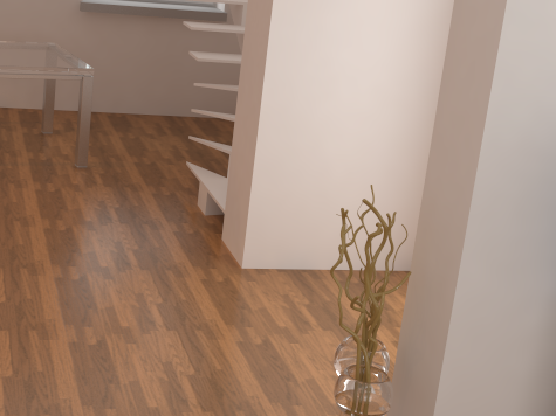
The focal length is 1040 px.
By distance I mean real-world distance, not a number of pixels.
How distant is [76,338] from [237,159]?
1748mm

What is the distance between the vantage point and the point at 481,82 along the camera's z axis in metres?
3.35

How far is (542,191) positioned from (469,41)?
545 millimetres

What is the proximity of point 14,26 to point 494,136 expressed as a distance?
21.5ft

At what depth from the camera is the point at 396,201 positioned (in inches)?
241

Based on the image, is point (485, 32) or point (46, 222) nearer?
point (485, 32)

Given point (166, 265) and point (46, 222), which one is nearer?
point (166, 265)

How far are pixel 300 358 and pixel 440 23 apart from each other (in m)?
2.13

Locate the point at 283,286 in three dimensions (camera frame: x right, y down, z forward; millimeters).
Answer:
(30, 436, 5768)

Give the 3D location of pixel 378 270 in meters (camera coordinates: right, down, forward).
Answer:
(0.59, 0.37, 6.22)

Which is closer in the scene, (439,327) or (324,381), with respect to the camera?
(439,327)

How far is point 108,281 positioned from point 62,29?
4.23m

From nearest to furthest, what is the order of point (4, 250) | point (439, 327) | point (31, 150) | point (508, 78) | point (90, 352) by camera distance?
point (508, 78), point (439, 327), point (90, 352), point (4, 250), point (31, 150)

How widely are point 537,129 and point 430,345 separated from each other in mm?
837

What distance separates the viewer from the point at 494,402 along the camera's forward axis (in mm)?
3677

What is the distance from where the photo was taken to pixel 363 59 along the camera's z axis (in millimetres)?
5777

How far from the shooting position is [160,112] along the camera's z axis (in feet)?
31.5

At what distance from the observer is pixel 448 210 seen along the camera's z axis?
140 inches

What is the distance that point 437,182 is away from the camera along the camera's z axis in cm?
364

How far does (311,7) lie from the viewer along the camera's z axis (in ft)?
18.4

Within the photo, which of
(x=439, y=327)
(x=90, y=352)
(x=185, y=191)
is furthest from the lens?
(x=185, y=191)

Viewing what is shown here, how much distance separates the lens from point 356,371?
11.5 ft

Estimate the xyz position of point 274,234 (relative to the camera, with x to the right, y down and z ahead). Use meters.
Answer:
(-0.02, 0.15, 5.96)
